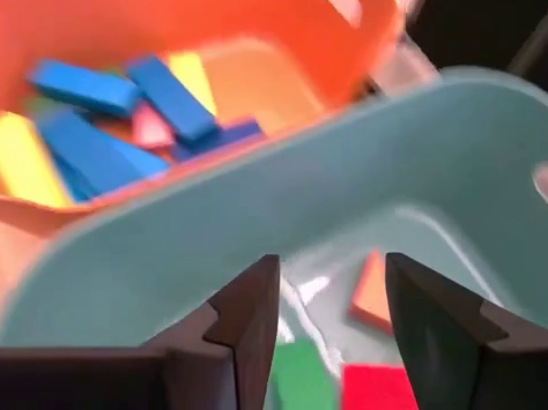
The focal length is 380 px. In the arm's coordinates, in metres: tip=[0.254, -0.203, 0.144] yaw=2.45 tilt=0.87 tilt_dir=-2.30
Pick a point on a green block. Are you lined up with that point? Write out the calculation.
Green block: pixel (306, 386)
Where the gripper would land if lowered vertically: (303, 343)
Error right in the picture ≈ 0.002 m
Error up in the picture ≈ -0.024 m
Picture right, in the arm's axes = (cos(yaw), sin(yaw)) = (cos(2.45), sin(2.45)) = (-0.770, 0.638)
Picture up, in the arm's axes = (-sin(yaw), cos(yaw)) = (-0.638, -0.770)
Move = error right * picture right + error up * picture up = 0.002 * (-0.770, 0.638) + (-0.024) * (-0.638, -0.770) = (0.014, 0.020) m
Target = tip + move = (0.254, -0.203) + (0.014, 0.020) = (0.268, -0.183) m
Distance to move = sqrt(0.014^2 + 0.020^2) = 0.024 m
Lined up (within 0.02 m)? 0.024 >= 0.02, so no
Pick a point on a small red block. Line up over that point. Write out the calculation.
Small red block: pixel (378, 388)
Where the gripper would land if lowered vertically: (303, 343)
Error right in the picture ≈ 0.044 m
Error up in the picture ≈ -0.025 m
Picture right, in the arm's axes = (cos(yaw), sin(yaw)) = (cos(2.45), sin(2.45)) = (-0.770, 0.638)
Picture up, in the arm's axes = (-sin(yaw), cos(yaw)) = (-0.638, -0.770)
Move = error right * picture right + error up * picture up = 0.044 * (-0.770, 0.638) + (-0.025) * (-0.638, -0.770) = (-0.018, 0.047) m
Target = tip + move = (0.254, -0.203) + (-0.018, 0.047) = (0.236, -0.156) m
Distance to move = sqrt((-0.018)^2 + 0.047^2) = 0.050 m
Lined up before moving (within 0.02 m)? 0.050 >= 0.02, so no
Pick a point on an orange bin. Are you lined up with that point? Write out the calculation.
Orange bin: pixel (290, 57)
Where the gripper would land if lowered vertically: (303, 343)
Error right in the picture ≈ -0.012 m
Error up in the picture ≈ 0.247 m
Picture right, in the arm's axes = (cos(yaw), sin(yaw)) = (cos(2.45), sin(2.45)) = (-0.770, 0.638)
Picture up, in the arm's axes = (-sin(yaw), cos(yaw)) = (-0.638, -0.770)
Move = error right * picture right + error up * picture up = -0.012 * (-0.770, 0.638) + 0.247 * (-0.638, -0.770) = (-0.148, -0.198) m
Target = tip + move = (0.254, -0.203) + (-0.148, -0.198) = (0.106, -0.401) m
Distance to move = sqrt((-0.148)^2 + (-0.198)^2) = 0.247 m
Lined up (within 0.02 m)? 0.247 >= 0.02, so no
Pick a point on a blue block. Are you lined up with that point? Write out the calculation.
Blue block: pixel (103, 92)
Where the gripper would land if lowered vertically: (303, 343)
Error right in the picture ≈ -0.147 m
Error up in the picture ≈ 0.162 m
Picture right, in the arm's axes = (cos(yaw), sin(yaw)) = (cos(2.45), sin(2.45)) = (-0.770, 0.638)
Picture up, in the arm's axes = (-sin(yaw), cos(yaw)) = (-0.638, -0.770)
Move = error right * picture right + error up * picture up = -0.147 * (-0.770, 0.638) + 0.162 * (-0.638, -0.770) = (0.010, -0.219) m
Target = tip + move = (0.254, -0.203) + (0.010, -0.219) = (0.264, -0.422) m
Distance to move = sqrt(0.010^2 + (-0.219)^2) = 0.219 m
Lined up (within 0.02 m)? 0.219 >= 0.02, so no
